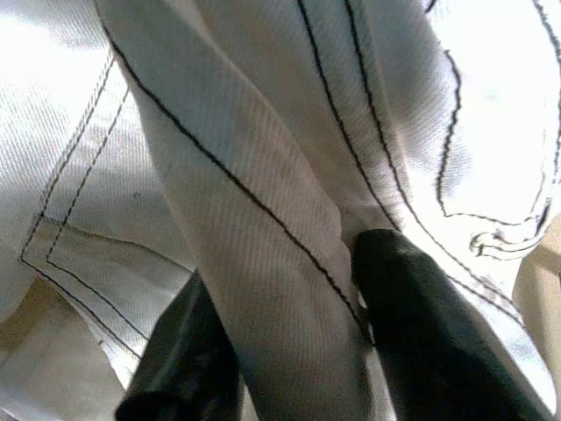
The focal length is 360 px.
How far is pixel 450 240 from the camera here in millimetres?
98

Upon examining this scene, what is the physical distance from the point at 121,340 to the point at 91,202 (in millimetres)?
42

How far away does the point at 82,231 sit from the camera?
0.339 feet

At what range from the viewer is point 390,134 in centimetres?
7.9

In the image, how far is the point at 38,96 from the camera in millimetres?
89

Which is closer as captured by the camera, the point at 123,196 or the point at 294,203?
the point at 294,203

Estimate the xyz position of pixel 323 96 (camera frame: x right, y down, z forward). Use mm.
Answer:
(9, -23, 72)

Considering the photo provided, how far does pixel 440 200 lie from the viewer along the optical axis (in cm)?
9.2

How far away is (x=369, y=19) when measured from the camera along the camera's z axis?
0.216 ft

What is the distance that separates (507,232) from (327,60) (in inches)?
2.82

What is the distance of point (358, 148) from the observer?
8.1 cm

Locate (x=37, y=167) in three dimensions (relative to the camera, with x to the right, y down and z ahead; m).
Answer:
(-0.064, -0.011, 0.093)

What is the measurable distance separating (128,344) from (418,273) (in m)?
0.084

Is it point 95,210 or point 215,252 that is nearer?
point 215,252

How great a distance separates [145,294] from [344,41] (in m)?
0.083

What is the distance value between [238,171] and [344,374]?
0.137ft

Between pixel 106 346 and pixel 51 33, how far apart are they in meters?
0.087

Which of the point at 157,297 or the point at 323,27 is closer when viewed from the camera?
the point at 323,27

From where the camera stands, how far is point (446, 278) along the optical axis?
69 millimetres

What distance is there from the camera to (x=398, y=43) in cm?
6.9

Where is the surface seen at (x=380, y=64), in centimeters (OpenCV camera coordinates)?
(2.0, -2.8, 6.9)
